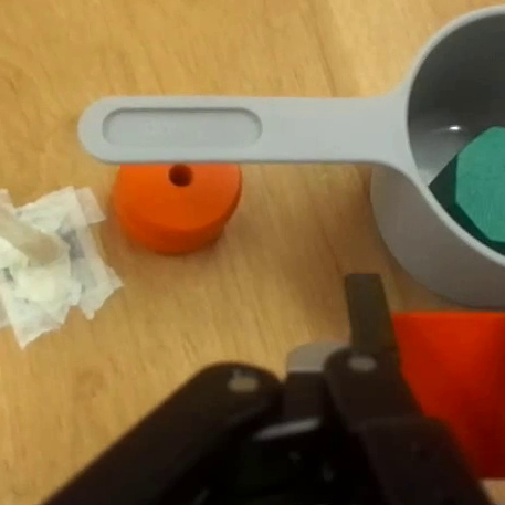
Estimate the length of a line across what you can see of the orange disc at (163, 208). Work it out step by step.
Actual span ≈ 3.8 cm
Edges: (113, 208), (235, 208)
Apparent span = 235 − 113 = 122 px
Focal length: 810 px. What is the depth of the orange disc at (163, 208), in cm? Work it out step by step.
Distance = focal length × actual span ÷ apparent span = 810 × 3.8 ÷ 122 = 25.2 cm
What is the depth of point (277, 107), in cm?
21.6
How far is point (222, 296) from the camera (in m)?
0.257
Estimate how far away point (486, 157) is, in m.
0.245
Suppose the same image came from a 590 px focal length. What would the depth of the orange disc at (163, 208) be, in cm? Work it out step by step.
Distance = focal length × actual span ÷ apparent span = 590 × 3.8 ÷ 122 = 18.4 cm
